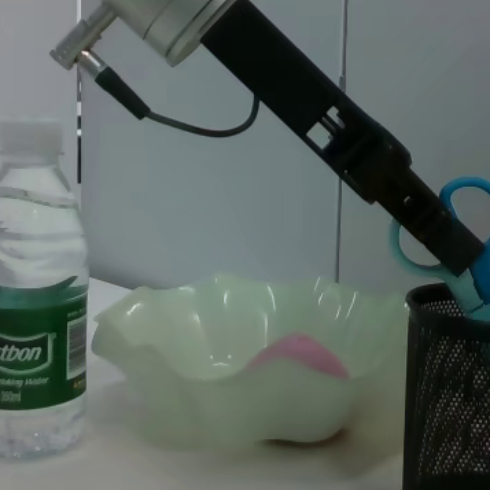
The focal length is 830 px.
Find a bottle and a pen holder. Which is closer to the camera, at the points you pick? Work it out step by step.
Bottle: at (30, 245), depth ≈ 43.1 cm
Pen holder: at (470, 442), depth ≈ 34.8 cm
Depths: 34.8 < 43.1
Closer: pen holder
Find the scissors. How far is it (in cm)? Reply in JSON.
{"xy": [476, 291], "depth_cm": 35.2}
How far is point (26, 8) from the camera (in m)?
0.877
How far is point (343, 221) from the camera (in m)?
0.634
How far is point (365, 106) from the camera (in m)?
0.612
